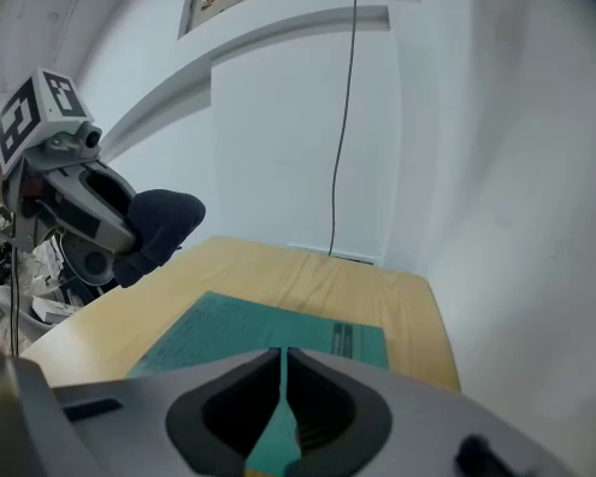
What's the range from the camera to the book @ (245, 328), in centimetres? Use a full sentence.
Looking through the camera, the book @ (245, 328) is about 19.6 centimetres away.
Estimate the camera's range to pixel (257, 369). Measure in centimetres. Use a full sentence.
Looking through the camera, pixel (257, 369) is about 7.1 centimetres away.
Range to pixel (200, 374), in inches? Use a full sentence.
In camera coordinates, pixel (200, 374) has a depth of 2.2 inches.
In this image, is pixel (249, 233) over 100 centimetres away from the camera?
No
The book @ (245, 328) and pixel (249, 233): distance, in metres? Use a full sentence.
Measured point to point, the book @ (245, 328) and pixel (249, 233) are 0.588 metres apart.
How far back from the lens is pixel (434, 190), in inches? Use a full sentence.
Pixel (434, 190) lies at roughly 16.9 inches from the camera.
